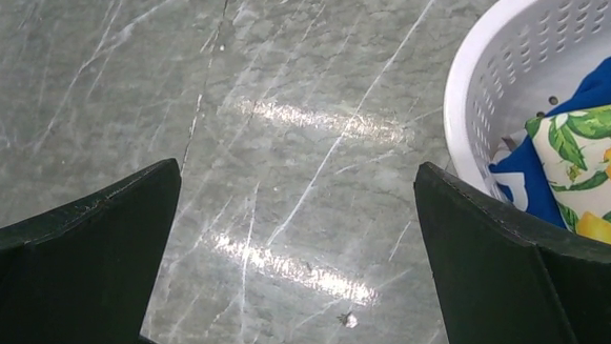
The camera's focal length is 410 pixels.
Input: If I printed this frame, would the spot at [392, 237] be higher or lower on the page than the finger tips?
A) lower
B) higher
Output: A)
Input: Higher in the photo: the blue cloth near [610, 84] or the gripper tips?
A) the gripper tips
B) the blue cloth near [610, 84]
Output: B)
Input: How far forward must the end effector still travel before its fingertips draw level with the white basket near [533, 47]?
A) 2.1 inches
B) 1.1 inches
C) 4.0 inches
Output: C)
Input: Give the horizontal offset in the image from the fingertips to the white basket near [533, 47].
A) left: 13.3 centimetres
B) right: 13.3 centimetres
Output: B)
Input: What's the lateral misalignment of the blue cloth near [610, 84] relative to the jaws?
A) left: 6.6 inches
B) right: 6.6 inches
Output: B)
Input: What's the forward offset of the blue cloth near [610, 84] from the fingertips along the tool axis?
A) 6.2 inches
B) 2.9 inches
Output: B)
